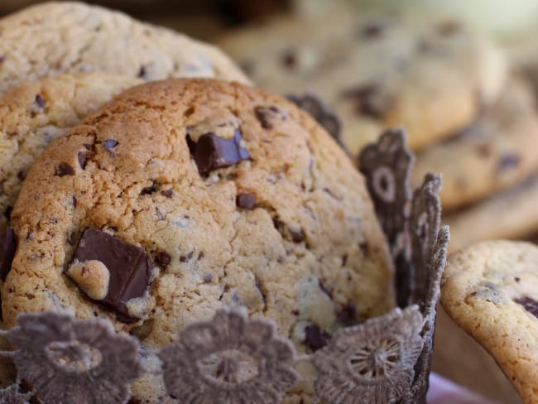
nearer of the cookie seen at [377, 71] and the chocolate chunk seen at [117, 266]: chocolate chunk
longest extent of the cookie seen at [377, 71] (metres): 0.086
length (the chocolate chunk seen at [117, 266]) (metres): 0.017
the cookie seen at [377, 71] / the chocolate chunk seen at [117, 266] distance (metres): 0.152
